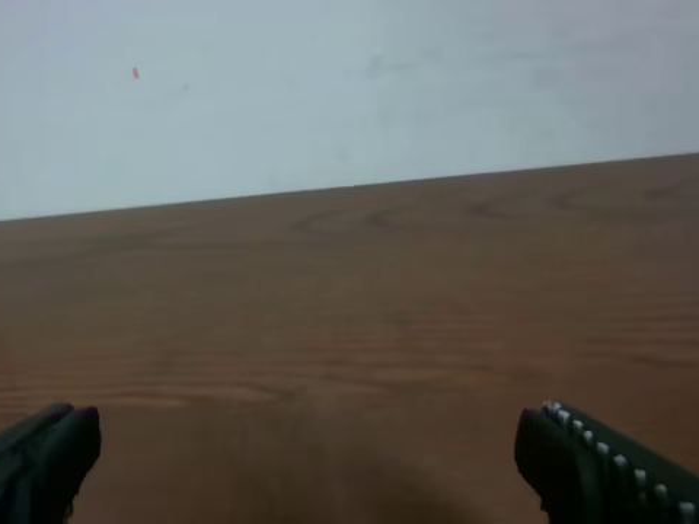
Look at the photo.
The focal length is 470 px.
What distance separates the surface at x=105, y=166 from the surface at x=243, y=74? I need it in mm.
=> Approximately 214 millimeters
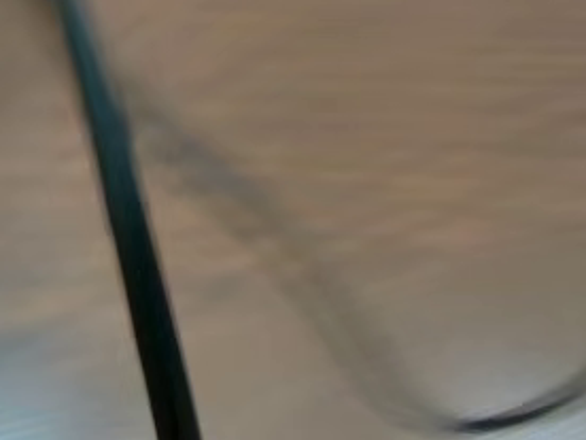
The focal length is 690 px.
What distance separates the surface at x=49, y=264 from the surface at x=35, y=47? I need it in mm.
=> Approximately 63 millimeters
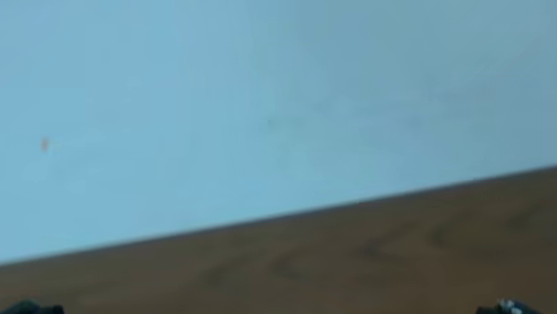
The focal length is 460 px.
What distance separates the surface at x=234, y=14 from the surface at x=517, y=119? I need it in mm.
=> Approximately 421 millimeters
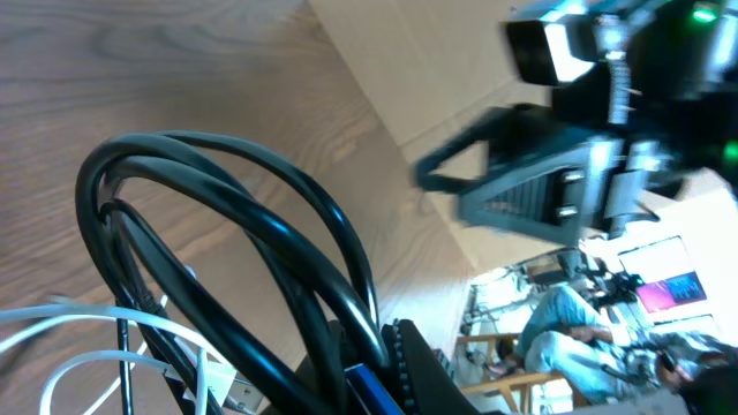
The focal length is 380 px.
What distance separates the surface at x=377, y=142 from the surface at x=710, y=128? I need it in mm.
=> Approximately 665 millimeters
